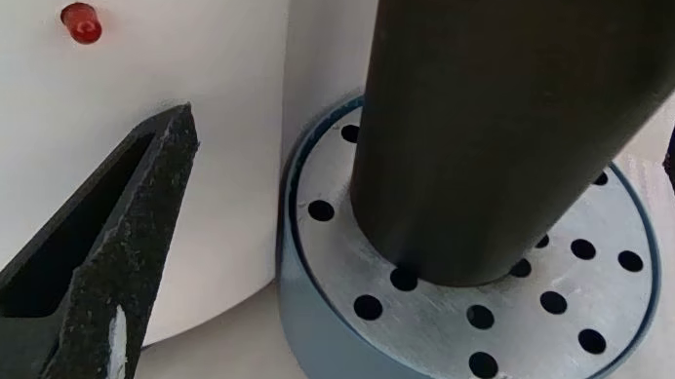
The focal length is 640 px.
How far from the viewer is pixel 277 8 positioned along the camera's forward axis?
4.94 inches

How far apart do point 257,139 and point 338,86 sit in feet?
0.220

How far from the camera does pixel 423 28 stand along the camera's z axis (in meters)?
0.118

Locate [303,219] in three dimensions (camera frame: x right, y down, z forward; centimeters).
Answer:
(-0.9, 0.9, 18.6)

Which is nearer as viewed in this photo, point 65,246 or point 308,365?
point 65,246

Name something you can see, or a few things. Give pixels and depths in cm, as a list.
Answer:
- cup [530, 66]: 10.9 cm

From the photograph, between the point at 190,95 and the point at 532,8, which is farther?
the point at 190,95

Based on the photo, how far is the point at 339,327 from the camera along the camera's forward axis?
17.0 centimetres

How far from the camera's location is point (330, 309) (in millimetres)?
169

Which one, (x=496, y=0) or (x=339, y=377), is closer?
(x=496, y=0)

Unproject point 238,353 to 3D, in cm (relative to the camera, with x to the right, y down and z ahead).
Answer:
(-3.2, 5.3, 21.3)

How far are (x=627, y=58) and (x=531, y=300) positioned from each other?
9.4 cm

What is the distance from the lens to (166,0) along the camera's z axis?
109 mm

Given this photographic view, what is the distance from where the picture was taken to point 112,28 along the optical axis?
0.354 ft

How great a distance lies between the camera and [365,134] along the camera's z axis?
0.539 ft

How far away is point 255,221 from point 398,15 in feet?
0.248

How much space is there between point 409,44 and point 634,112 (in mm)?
46

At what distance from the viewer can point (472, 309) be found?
176mm
